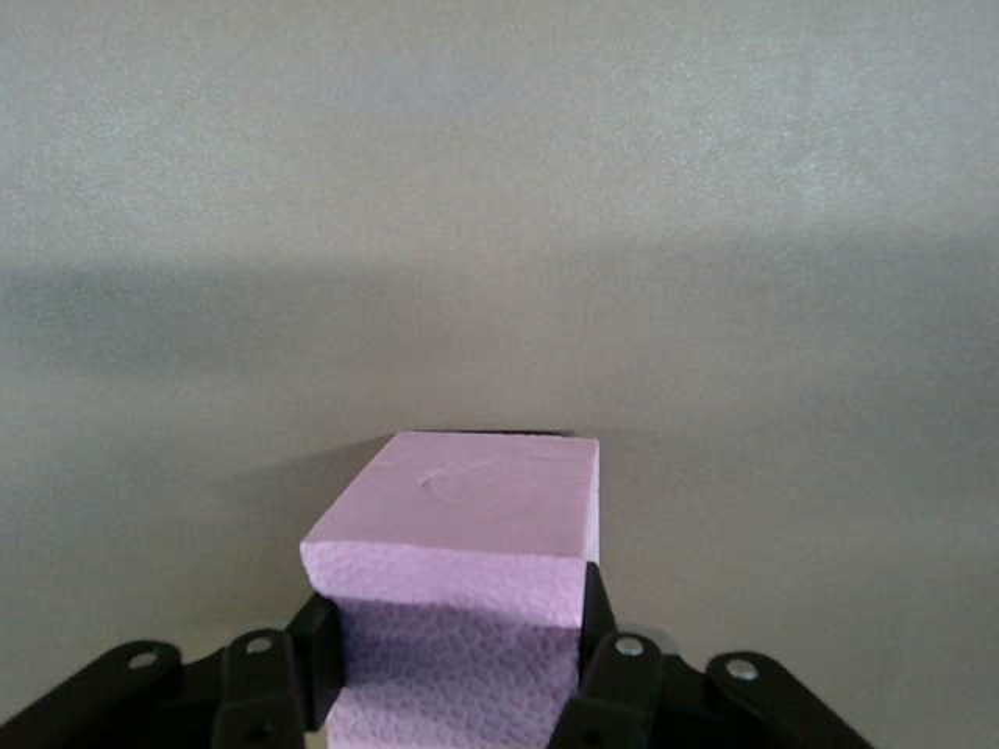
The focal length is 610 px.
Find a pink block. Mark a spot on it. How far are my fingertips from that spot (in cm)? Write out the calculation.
Where the fingertips would meet: at (466, 609), depth ≈ 16.4 cm
Pink block: at (453, 553), depth ≈ 11.9 cm
Forward = object depth - fingertip depth = 11.9 - 16.4 = -4.5 cm
Right of the fingertips ≈ 0.0 cm
Down from the fingertips ≈ -2.8 cm
Distance = √(forward² + right² + down²) = √((-4.5)² + 0.0² + (-2.8)²) = 5.3 cm
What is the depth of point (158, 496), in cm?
18.4
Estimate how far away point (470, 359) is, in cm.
17.6
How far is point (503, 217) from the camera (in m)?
0.167
